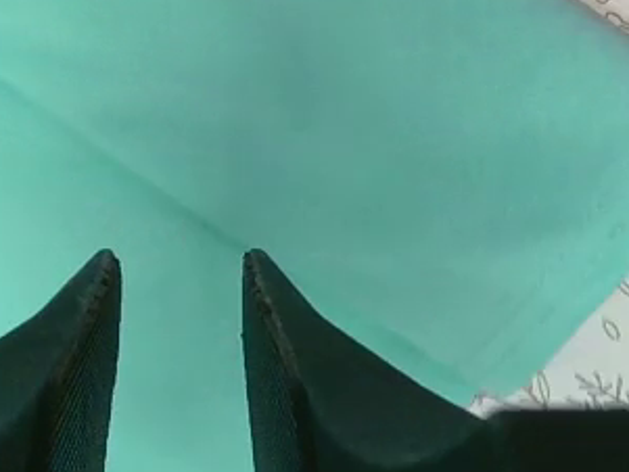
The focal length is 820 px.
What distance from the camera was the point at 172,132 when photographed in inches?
8.33

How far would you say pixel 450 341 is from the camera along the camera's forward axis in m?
0.22

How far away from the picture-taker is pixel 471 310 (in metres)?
0.22

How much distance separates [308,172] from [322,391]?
131 millimetres

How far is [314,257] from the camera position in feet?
0.72

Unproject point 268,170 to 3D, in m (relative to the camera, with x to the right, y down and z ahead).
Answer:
(-0.012, -0.017, 0.214)

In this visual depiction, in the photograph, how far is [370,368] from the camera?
95 millimetres

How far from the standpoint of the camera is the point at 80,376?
0.09m

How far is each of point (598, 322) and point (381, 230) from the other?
0.06 m

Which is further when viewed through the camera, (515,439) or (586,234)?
(586,234)

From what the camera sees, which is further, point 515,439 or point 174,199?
point 174,199

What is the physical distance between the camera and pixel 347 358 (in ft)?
0.32

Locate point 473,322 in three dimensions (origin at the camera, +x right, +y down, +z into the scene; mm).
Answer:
(39, 21, 219)

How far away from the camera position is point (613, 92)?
0.20m

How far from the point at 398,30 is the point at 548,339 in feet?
0.28

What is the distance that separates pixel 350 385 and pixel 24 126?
6.13 inches

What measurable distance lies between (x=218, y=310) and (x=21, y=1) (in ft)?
0.32

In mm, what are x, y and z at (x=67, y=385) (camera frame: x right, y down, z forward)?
(-26, 16, 86)

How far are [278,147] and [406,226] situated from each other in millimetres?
38

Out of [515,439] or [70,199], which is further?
[70,199]

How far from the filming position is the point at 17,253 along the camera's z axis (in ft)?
0.73
